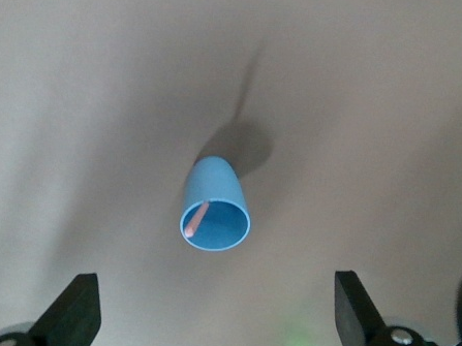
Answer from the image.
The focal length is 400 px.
Looking at this frame, should the TCP go left to align with the blue cup? Answer: yes
After a 170 millimetres push forward along its pointing axis, is the end effector still shy of the blue cup? Answer: yes
